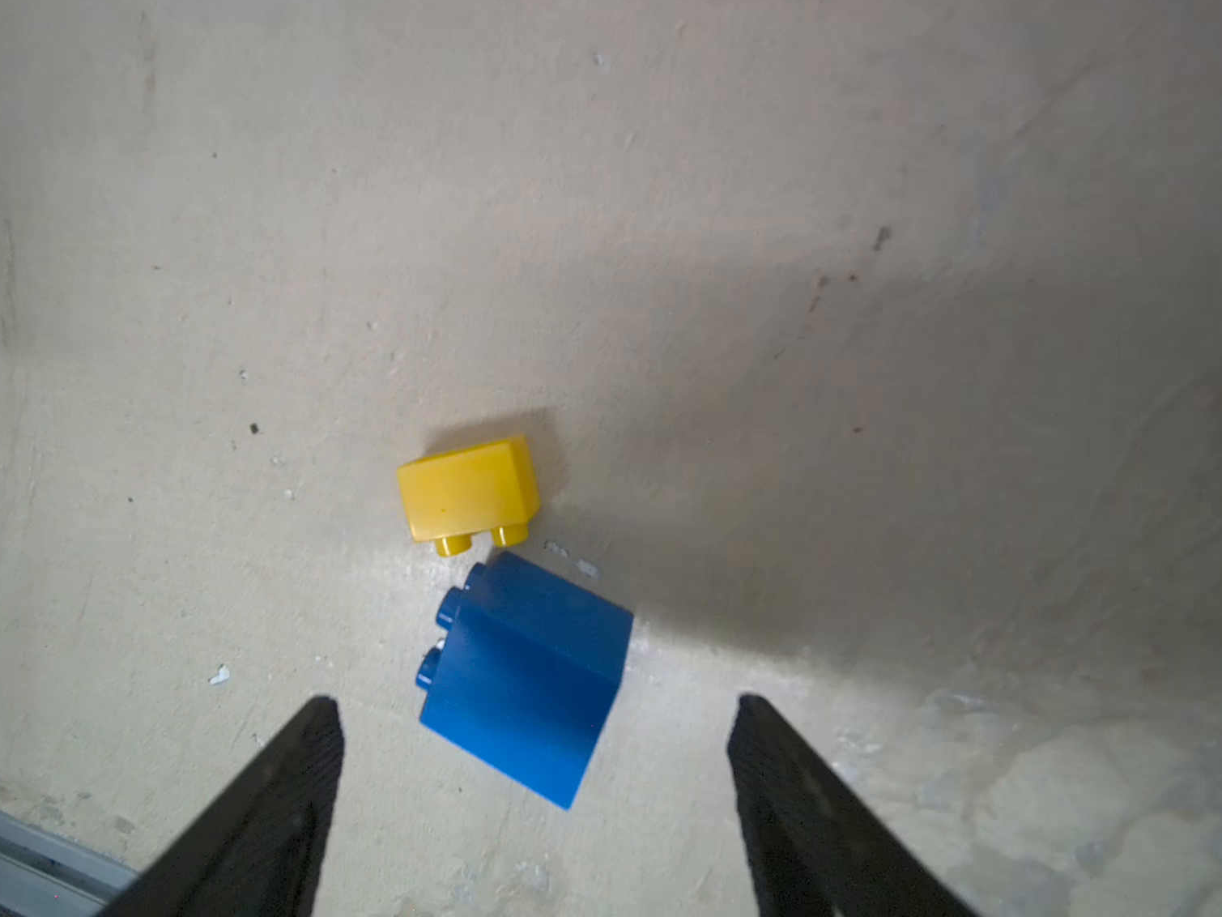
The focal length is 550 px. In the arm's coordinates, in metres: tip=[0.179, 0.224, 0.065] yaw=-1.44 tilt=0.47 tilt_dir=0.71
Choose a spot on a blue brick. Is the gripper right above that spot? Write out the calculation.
Blue brick: pixel (526, 676)
Going straight down, the gripper lands at: (562, 663)
Offset right in the image ≈ -0.008 m
Offset up in the image ≈ -0.004 m
Image right, in the arm's axes = (cos(yaw), sin(yaw)) = (cos(-1.44), sin(-1.44)) = (0.130, -0.991)
Image up, in the arm's axes = (-sin(yaw), cos(yaw)) = (0.991, 0.130)
Move = offset right · image right + offset up · image up = -0.008 · (0.130, -0.991) + (-0.004) · (0.991, 0.130) = (-0.005, 0.007) m
Target = tip + move = (0.179, 0.224) + (-0.005, 0.007) = (0.174, 0.231) m
Distance to move = √((-0.005)² + 0.007²) = 0.009 m
Lined up (within 0.02 m)? 0.009 < 0.02, so yes
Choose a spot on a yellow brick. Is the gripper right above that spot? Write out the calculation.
Yellow brick: pixel (471, 492)
Going straight down, the gripper lands at: (562, 663)
Offset right in the image ≈ -0.025 m
Offset up in the image ≈ 0.031 m
Image right, in the arm's axes = (cos(yaw), sin(yaw)) = (cos(-1.44), sin(-1.44)) = (0.130, -0.991)
Image up, in the arm's axes = (-sin(yaw), cos(yaw)) = (0.991, 0.130)
Move = offset right · image right + offset up · image up = -0.025 · (0.130, -0.991) + 0.031 · (0.991, 0.130) = (0.027, 0.029) m
Target = tip + move = (0.179, 0.224) + (0.027, 0.029) = (0.206, 0.253) m
Distance to move = √(0.027² + 0.029²) = 0.040 m
Lined up (within 0.02 m)? 0.040 ≥ 0.02, so no
